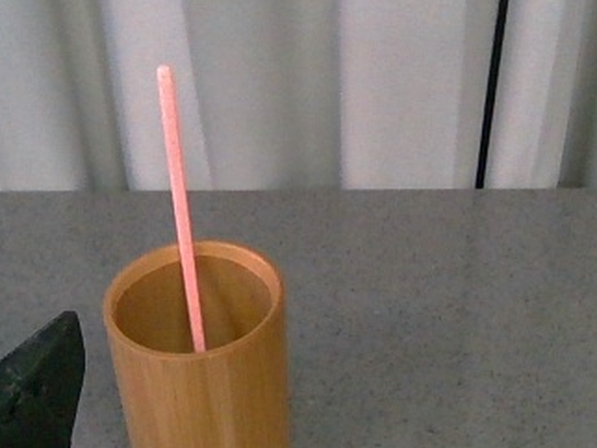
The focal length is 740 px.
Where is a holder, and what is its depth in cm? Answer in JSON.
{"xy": [197, 391], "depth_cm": 30.9}
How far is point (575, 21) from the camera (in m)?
0.580
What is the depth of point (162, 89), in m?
0.354
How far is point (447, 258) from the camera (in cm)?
56.6
